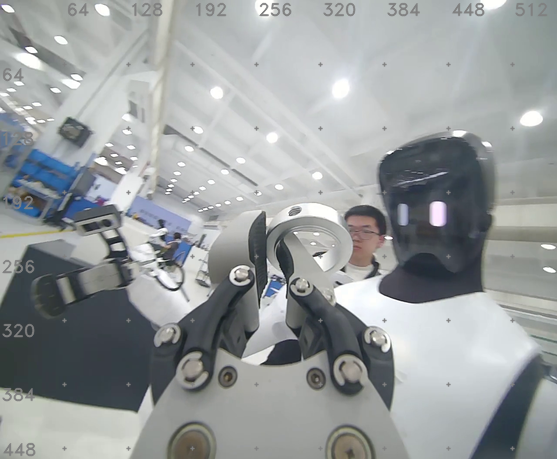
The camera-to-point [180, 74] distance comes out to four hundred eighty centimetres.
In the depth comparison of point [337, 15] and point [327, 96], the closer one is point [337, 15].
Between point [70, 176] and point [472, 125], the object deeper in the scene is point [70, 176].
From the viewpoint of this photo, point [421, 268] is thirty-four centimetres away.
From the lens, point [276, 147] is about five hundred eighty-three centimetres away.
